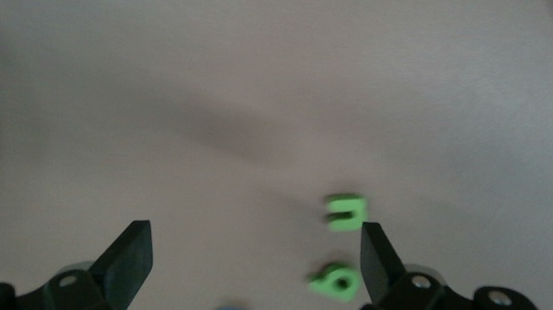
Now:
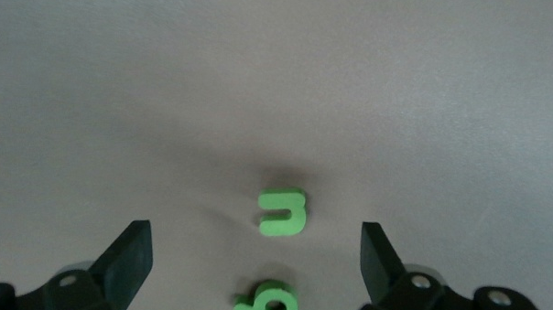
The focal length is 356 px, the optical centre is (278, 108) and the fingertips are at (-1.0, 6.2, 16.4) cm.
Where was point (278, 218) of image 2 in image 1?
[341, 217]
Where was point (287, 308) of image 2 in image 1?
[352, 283]
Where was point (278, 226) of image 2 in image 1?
[343, 224]
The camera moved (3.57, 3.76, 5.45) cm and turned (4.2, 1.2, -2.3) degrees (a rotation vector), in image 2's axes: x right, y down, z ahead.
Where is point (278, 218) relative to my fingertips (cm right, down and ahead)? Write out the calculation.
Same point in image 1: (341, 217)
Lens distortion: small
Corrected for the turn = (341, 217) rotated by (-4.2, -1.2, 2.3) degrees = (330, 248)
Parallax in x = 330 - 278 = 52 px
Pixels from centre = 330 - 278 = 52 px
Depth = (focal length * move right - pixels from centre * move ahead) / parallax = (356 * 3.57 - 52 * 5.45) / 52 = (1270.92 - 283.4) / 52 = 987.52 / 52 = 19.0 cm
Right of the camera = (x - centre x) * depth / focal length = (278 - 278) * 19.0 / 356 = 0.0 cm
Down from the camera = (y - centre y) * depth / focal length = (218 - 108) * 19.0 / 356 = 5.9 cm
Offset = (right, down, depth) - fingertips = (0.0, 5.9, 19.0) - (-1.0, 6.2, 16.4) = (1.0, -0.3, 2.6) cm
Between the fingers? no
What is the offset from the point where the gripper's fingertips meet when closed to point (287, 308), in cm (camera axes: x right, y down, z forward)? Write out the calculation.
Same point in image 1: (352, 283)
Lens distortion: small
Corrected for the turn = (352, 283) rotated by (-4.2, -1.2, 2.3) degrees = (339, 319)
Parallax in x = 339 - 287 = 52 px
Pixels from centre = 339 - 278 = 61 px
Depth = (focal length * move right - pixels from centre * move ahead) / parallax = (356 * 3.57 - 61 * 5.45) / 52 = (1270.92 - 332.45) / 52 = 938.47 / 52 = 18.0 cm
Right of the camera = (x - centre x) * depth / focal length = (287 - 278) * 18.0 / 356 = 0.5 cm
Down from the camera = (y - centre y) * depth / focal length = (308 - 108) * 18.0 / 356 = 10.1 cm
Offset = (right, down, depth) - fingertips = (0.5, 10.1, 18.0) - (-1.0, 6.2, 16.4) = (1.5, 3.9, 1.6) cm
Between the fingers? no
